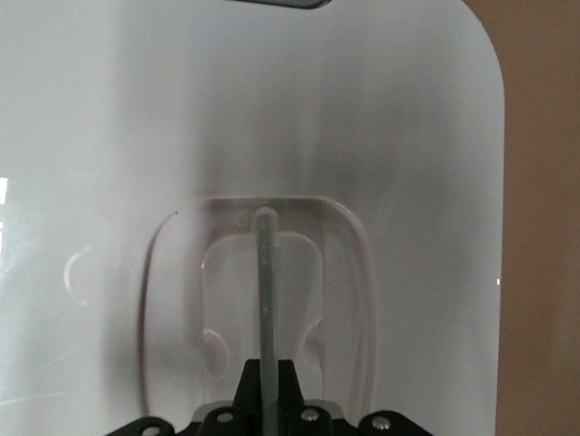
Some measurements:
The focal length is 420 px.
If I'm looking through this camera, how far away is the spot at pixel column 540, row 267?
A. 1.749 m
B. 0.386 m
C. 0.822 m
B. 0.386 m

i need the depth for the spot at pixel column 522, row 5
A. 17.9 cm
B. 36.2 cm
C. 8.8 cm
B. 36.2 cm

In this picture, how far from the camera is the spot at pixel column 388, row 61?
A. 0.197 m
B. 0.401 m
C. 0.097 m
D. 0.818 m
A. 0.197 m

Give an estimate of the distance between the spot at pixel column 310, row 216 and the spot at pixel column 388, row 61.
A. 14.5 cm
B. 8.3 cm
B. 8.3 cm

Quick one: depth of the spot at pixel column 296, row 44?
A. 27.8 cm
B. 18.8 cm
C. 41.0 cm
B. 18.8 cm

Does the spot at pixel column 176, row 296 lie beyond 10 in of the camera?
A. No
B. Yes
A. No

